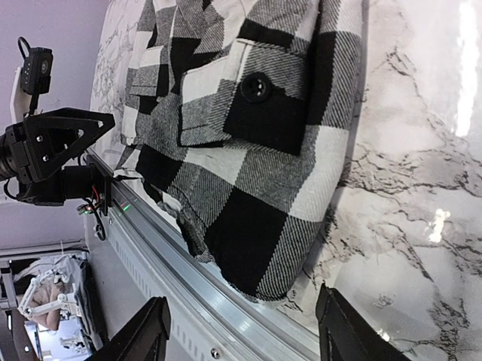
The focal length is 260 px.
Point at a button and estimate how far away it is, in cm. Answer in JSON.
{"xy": [257, 88], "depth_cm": 10.0}
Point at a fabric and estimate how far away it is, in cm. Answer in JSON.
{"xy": [242, 86], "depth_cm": 10.1}
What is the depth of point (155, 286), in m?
0.259
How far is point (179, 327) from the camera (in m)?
0.224
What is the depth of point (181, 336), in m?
0.223
